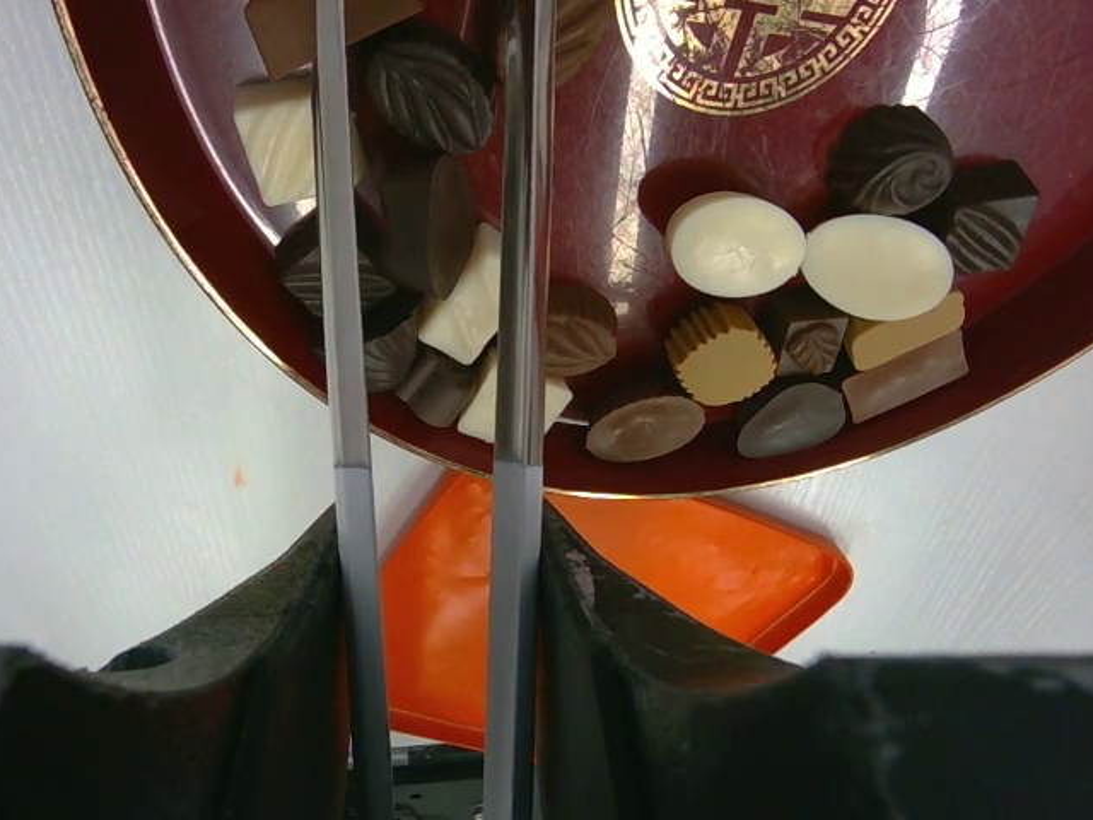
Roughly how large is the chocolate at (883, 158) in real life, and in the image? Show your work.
Real size ≈ 2.8 cm
Opposite edges: (850, 124), (928, 203)
Size in the image = √((928 − 850)² + (203 − 124)²) = 111 px
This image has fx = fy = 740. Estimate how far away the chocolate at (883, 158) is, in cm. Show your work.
Depth = focal length × real size ÷ size in the image = 740 × 2.8 ÷ 111 = 18.7 cm
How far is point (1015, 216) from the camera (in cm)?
19.6
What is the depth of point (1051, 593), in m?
0.344
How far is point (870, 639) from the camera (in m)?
0.357
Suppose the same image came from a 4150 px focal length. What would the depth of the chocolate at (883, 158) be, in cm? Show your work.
Depth = focal length × real size ÷ size in the image = 4150 × 2.8 ÷ 111 = 104.7 cm
